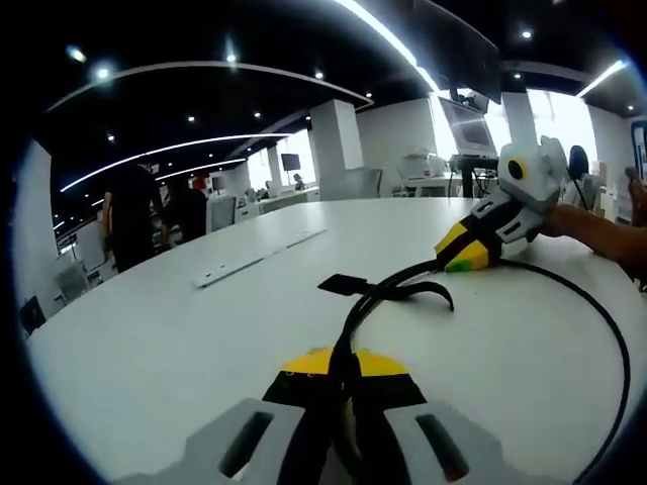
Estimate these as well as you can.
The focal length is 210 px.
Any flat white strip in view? yes
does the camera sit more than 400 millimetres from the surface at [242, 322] no
